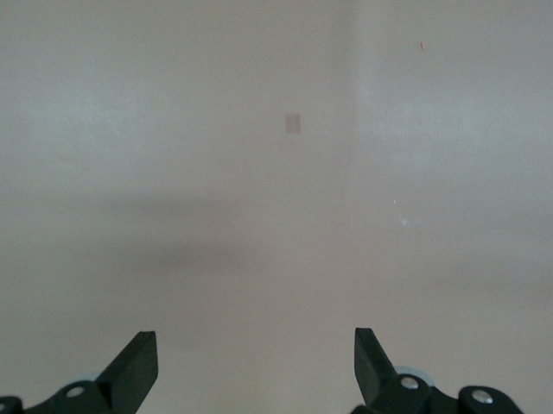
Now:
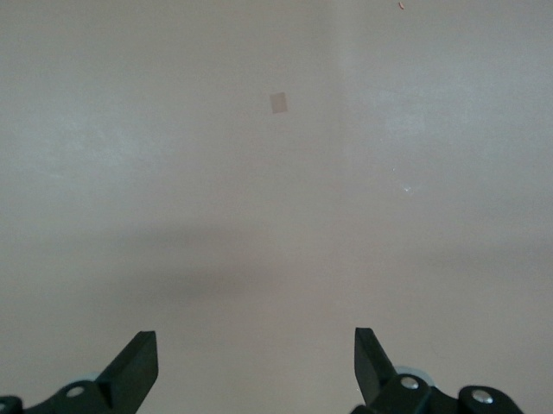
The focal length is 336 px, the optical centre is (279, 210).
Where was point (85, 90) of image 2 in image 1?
[104, 86]
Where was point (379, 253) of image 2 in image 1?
[371, 278]
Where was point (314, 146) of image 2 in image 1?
[322, 169]
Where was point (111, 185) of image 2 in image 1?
[120, 182]
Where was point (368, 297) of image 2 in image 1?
[355, 318]
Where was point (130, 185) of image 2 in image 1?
[138, 185]
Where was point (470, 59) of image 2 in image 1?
[481, 105]
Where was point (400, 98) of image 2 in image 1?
[410, 134]
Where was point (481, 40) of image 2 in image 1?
[494, 90]
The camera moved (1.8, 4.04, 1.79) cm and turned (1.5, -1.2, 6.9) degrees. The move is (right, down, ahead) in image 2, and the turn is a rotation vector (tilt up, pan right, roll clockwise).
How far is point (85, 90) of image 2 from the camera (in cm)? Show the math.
Same point in image 1: (104, 86)
Lens distortion: small
With the camera's turn undone = (104, 86) rotated by (-1.5, 1.2, -6.9) degrees = (101, 118)
Shift in y = 118 - 90 = 28 px
Pixels from centre = 118 - 210 = -92 px
Depth = (focal length * move down - pixels from centre * move ahead) / shift = (336 * 4.04 - (-92) * 1.79) / 28 = (1357.44 - (-164.68)) / 28 = 1522.12 / 28 = 54.4 cm
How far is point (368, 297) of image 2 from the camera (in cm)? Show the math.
Same point in image 1: (355, 318)
Lens distortion: small
With the camera's turn undone = (355, 318) rotated by (-1.5, 1.2, -6.9) degrees = (376, 318)
Shift in y = 318 - 297 = 21 px
Pixels from centre = 318 - 210 = 108 px
Depth = (focal length * move down - pixels from centre * move ahead) / shift = (336 * 4.04 - 108 * 1.79) / 21 = (1357.44 - 193.32) / 21 = 1164.12 / 21 = 55.4 cm
